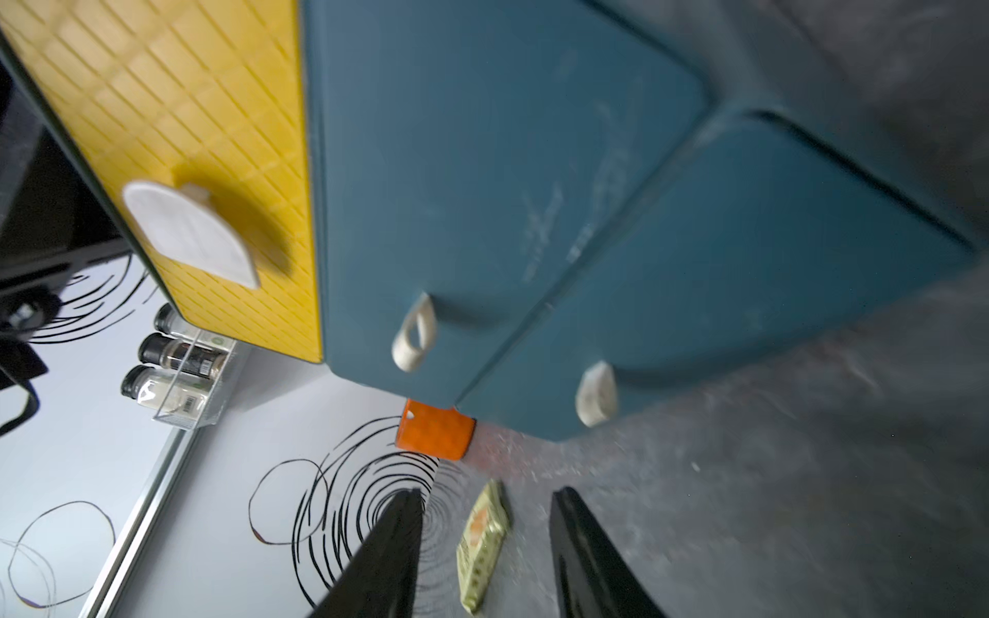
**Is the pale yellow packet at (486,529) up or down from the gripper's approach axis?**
Down

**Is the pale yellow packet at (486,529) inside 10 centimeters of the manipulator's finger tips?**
No

